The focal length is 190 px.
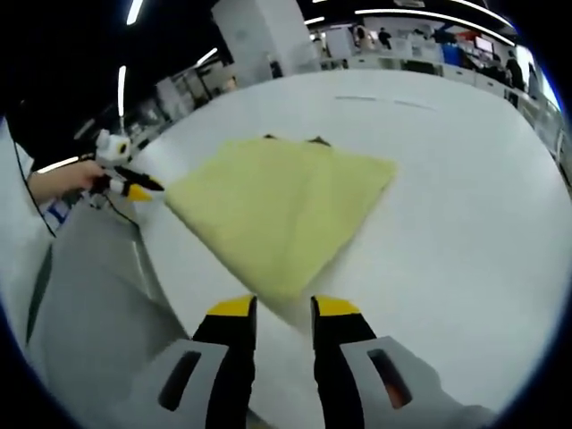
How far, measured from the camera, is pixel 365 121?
30.2 centimetres

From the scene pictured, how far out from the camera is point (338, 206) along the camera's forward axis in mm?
176

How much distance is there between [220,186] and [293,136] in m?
0.168

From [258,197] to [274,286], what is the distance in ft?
0.378

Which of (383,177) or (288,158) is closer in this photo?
(383,177)

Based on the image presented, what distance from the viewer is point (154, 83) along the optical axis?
3.412 metres

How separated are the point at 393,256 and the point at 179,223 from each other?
0.956ft

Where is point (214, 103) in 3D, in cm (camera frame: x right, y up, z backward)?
(-56.5, 92.0, -130.0)

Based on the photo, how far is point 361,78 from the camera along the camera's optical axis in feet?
1.914

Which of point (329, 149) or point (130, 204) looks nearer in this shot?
point (329, 149)

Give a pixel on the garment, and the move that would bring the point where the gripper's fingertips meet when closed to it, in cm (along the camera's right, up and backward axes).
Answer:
(277,210), offset (-1.7, 6.0, -6.9)

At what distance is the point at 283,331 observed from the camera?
12.6 cm

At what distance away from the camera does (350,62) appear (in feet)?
5.293

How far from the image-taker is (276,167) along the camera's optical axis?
26.2 cm

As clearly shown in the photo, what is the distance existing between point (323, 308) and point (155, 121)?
609.7 centimetres

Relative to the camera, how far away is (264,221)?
0.624ft

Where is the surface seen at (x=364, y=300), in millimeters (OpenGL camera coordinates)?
(60, -64, -122)

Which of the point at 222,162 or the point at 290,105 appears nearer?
the point at 222,162
